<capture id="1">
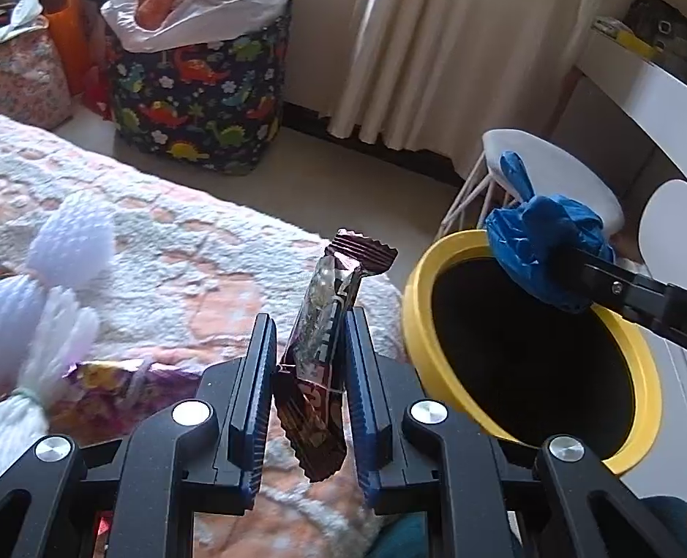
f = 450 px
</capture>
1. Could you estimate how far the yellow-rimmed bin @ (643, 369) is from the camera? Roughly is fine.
Roughly 0.36m
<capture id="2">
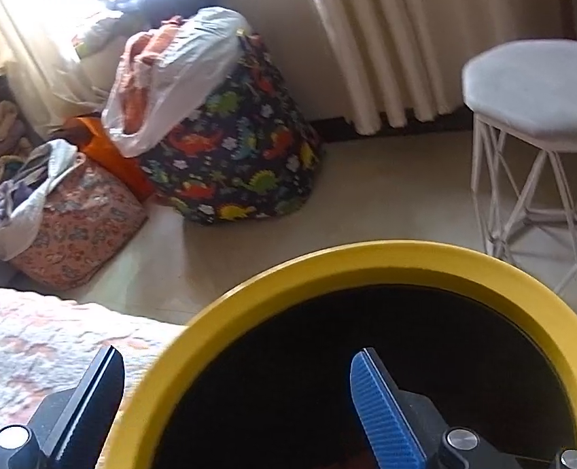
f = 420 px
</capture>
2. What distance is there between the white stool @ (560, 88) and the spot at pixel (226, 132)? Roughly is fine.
Roughly 0.79m
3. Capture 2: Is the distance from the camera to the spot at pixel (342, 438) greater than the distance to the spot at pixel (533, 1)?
No
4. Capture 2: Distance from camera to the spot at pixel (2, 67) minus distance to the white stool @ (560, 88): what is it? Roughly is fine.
Roughly 1.02m
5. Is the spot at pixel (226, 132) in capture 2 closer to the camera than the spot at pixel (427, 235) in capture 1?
Yes
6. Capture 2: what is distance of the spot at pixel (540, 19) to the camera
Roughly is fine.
Roughly 0.84m
